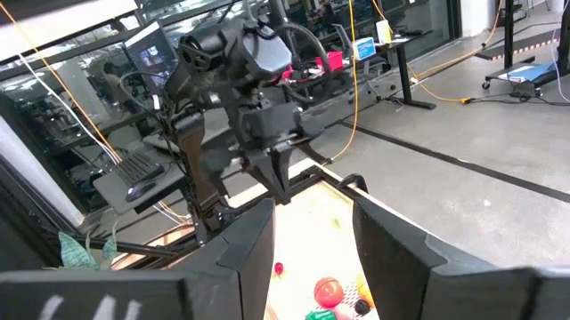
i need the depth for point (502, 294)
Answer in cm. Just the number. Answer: 4.1
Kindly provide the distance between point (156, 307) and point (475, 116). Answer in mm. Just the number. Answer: 3259
